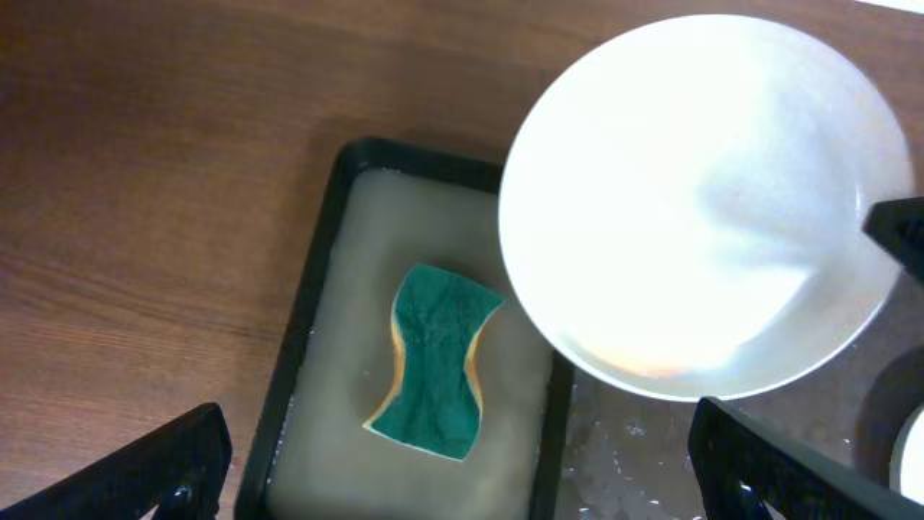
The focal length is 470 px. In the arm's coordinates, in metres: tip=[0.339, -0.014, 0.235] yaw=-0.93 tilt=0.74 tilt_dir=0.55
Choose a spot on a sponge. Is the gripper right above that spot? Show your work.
Sponge: at (428, 413)
Going straight down, the gripper lands at: (434, 405)
Error right in the image ~ -0.004 m
Error up in the image ~ -0.004 m
Image right, in the arm's axes = (cos(yaw), sin(yaw)) = (cos(-0.93), sin(-0.93)) = (0.598, -0.802)
Image up, in the arm's axes = (-sin(yaw), cos(yaw)) = (0.802, 0.598)
Move = error right * image right + error up * image up = -0.004 * (0.598, -0.802) + (-0.004) * (0.802, 0.598) = (-0.006, 0.001) m
New position = tip + move = (0.339, -0.014) + (-0.006, 0.001) = (0.333, -0.013) m
Distance to move = sqrt((-0.006)**2 + 0.001**2) = 0.006 m
Lined up (within 0.02 m)? 0.006 < 0.02, so yes
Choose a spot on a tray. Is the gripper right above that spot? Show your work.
Tray: at (370, 153)
Going straight down, the gripper lands at: (434, 405)
Error right in the image ~ -0.053 m
Error up in the image ~ 0.180 m
Image right, in the arm's axes = (cos(yaw), sin(yaw)) = (cos(-0.93), sin(-0.93)) = (0.598, -0.802)
Image up, in the arm's axes = (-sin(yaw), cos(yaw)) = (0.802, 0.598)
Move = error right * image right + error up * image up = -0.053 * (0.598, -0.802) + 0.180 * (0.802, 0.598) = (0.113, 0.150) m
New position = tip + move = (0.339, -0.014) + (0.113, 0.150) = (0.452, 0.136) m
Distance to move = sqrt(0.113**2 + 0.150**2) = 0.188 m
Lined up (within 0.02 m)? 0.188 >= 0.02, so no
